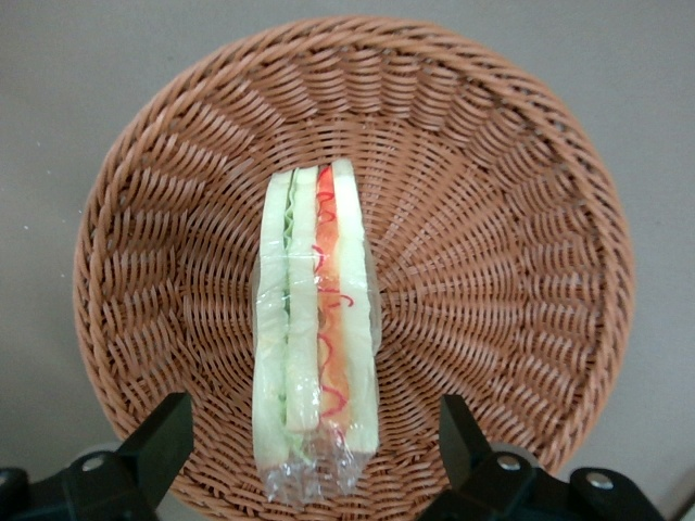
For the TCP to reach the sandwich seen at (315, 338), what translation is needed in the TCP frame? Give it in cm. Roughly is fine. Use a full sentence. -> Getting the fingertips onto the sandwich seen at (315, 338) requires moving 0cm to the left, 2cm up and 1cm forward.
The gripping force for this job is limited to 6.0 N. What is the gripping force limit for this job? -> The gripping force limit is 6.0 N.
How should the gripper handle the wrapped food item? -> It should be grasped gently with light pressure so that the soft bread is not crushed and the clear wrapping is not torn.
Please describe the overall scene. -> A round, brown woven basket rests on a plain grey surface and is viewed from above. Inside it, left of centre, lies a sandwich in clear plastic with white bread and green and orange-red fillings visible. Two black gripper fingers extend into view from the lower corners.
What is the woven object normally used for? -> It is normally used for holding, serving or carrying items such as bread or fruit.
